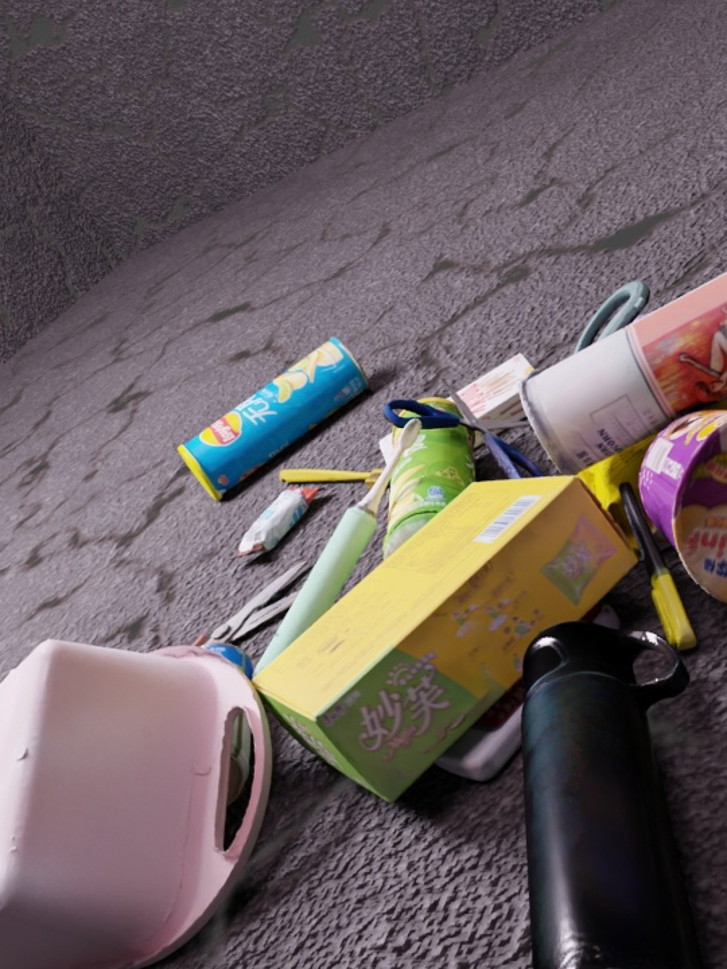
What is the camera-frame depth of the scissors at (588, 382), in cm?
98.2
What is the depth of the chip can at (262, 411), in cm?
134.1
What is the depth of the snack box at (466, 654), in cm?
75.8
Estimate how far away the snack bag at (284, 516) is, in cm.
114.7
